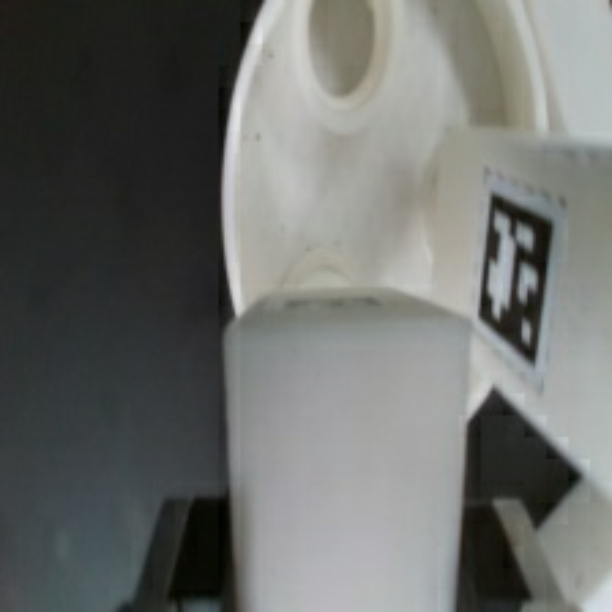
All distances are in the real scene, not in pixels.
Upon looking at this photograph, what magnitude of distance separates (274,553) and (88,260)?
0.12 m

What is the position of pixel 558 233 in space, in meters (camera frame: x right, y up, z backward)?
(0.054, 0.008, -0.094)

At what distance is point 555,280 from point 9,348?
0.18 meters

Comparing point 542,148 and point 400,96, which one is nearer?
point 542,148

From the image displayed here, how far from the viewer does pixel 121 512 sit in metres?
0.18

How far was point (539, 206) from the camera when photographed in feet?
0.32

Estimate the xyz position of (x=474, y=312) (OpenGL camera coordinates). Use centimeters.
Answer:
(4.6, -0.2, -12.1)

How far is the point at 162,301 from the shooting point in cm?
16.4

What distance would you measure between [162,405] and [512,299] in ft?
0.42

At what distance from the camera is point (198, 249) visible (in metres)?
0.16

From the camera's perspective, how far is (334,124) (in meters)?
0.15

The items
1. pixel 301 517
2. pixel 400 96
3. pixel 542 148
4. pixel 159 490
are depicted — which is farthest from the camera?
pixel 159 490

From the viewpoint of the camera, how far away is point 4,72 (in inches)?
5.76

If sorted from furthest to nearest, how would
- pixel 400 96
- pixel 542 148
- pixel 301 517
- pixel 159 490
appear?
pixel 159 490, pixel 400 96, pixel 542 148, pixel 301 517

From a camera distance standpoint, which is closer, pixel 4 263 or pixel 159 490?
pixel 4 263

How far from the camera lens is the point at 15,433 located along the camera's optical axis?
16.8cm

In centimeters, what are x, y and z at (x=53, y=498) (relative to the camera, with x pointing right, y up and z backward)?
(-10.3, -4.5, -17.4)

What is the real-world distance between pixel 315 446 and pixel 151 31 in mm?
114

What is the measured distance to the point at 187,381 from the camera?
17.0 cm

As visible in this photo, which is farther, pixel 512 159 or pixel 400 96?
pixel 400 96

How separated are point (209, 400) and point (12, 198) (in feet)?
0.26

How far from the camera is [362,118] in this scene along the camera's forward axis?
0.490 feet

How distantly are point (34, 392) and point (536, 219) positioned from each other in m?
0.17
